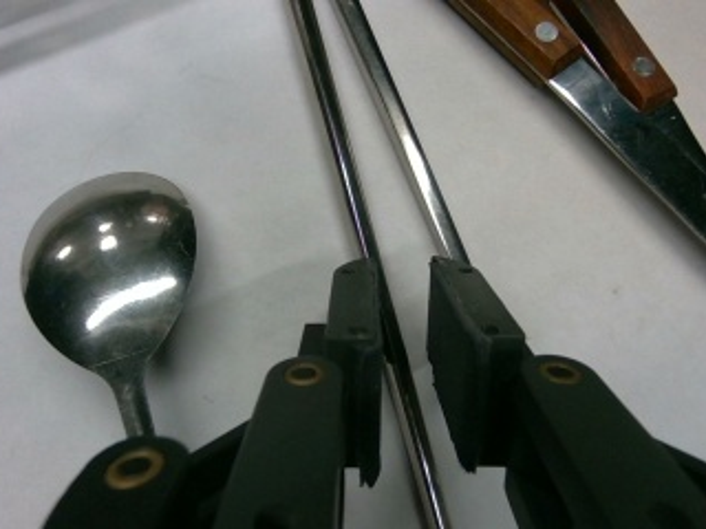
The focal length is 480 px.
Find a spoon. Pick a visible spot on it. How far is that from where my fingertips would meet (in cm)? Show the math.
Where the fingertips would meet: pixel (404, 297), depth ≈ 11.4 cm
Spoon: pixel (109, 252), depth ≈ 10.1 cm
Forward = object depth - fingertip depth = 10.1 - 11.4 = -1.3 cm
Right of the fingertips ≈ -6.3 cm
Down from the fingertips ≈ -1.0 cm
Total distance = √(forward² + right² + down²) = √((-1.3)² + (-6.3)² + (-1.0)²) = 6.5 cm
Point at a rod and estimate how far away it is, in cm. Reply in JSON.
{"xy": [404, 395], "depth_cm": 10.9}
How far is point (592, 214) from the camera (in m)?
0.125
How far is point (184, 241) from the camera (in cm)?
10.5
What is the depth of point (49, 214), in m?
0.108
